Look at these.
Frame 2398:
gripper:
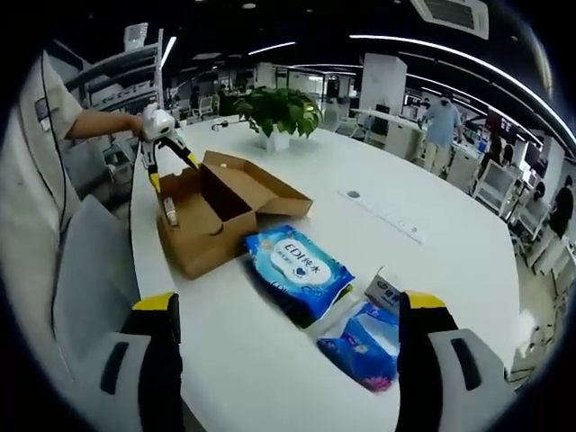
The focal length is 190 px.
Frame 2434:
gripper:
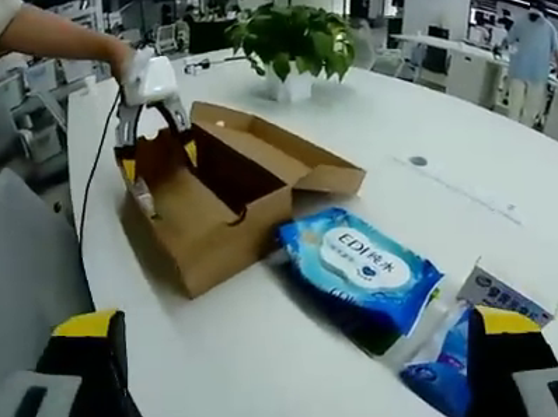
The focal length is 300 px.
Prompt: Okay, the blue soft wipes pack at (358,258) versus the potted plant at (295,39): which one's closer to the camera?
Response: blue soft wipes pack

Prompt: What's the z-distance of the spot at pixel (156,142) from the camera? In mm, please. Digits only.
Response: 490

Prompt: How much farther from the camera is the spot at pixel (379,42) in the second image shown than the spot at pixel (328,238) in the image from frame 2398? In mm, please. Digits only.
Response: 4028

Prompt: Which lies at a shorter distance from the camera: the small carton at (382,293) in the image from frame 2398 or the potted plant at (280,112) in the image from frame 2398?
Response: small carton

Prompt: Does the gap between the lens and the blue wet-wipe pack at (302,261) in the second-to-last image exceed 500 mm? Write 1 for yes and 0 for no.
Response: 0

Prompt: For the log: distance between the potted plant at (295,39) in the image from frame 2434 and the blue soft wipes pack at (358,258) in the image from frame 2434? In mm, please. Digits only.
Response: 612

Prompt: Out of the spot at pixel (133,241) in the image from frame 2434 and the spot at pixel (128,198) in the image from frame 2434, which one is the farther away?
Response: spot at pixel (128,198) in the image from frame 2434

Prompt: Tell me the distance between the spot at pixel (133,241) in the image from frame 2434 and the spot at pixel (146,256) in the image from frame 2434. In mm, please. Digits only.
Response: 43

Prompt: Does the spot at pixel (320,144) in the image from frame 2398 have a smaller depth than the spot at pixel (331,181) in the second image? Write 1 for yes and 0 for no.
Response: 0

